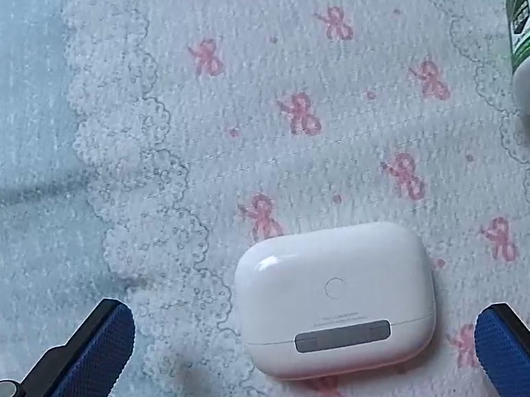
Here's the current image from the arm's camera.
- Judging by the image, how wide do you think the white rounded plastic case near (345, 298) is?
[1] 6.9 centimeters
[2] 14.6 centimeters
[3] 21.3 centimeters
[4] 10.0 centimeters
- 1
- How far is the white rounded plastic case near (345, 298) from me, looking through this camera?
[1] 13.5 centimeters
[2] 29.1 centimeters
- 1
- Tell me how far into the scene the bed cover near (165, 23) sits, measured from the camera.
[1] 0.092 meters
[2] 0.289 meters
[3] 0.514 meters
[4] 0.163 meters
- 4
